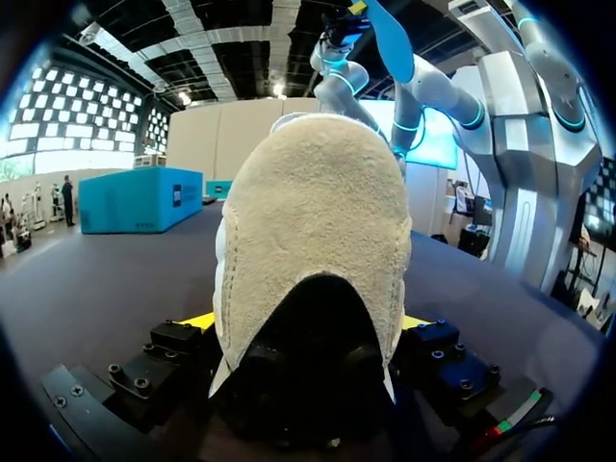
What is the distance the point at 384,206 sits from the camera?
5.5cm

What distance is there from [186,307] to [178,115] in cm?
297.1

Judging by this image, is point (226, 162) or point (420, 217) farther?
point (420, 217)

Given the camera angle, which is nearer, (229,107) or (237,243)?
(237,243)

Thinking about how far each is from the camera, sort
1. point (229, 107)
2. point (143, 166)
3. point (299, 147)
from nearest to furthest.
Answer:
point (299, 147) → point (229, 107) → point (143, 166)

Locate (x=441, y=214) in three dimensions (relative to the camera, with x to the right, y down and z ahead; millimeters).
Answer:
(1922, -307, 2430)

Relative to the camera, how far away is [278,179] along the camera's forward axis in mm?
55

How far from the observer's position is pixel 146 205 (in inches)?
12.96

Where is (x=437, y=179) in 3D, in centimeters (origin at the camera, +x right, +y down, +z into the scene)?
(177.7, -76.2, 227.1)

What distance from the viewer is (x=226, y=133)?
208.6 centimetres

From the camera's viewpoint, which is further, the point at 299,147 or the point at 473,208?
the point at 473,208

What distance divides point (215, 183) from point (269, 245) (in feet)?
5.992

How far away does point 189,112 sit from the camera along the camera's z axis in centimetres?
198.5

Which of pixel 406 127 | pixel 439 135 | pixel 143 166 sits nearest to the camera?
pixel 406 127

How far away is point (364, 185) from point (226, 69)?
5.665m

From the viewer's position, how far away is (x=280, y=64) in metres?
3.619

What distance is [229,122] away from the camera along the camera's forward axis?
205.4cm

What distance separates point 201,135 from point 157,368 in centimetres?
272.6

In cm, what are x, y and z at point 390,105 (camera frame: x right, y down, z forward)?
(84.1, -130.4, 160.6)

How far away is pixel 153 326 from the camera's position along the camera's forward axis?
11.3cm

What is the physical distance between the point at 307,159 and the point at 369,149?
0.018 metres

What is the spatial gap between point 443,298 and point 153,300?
0.297 metres

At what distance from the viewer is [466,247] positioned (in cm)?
185.4
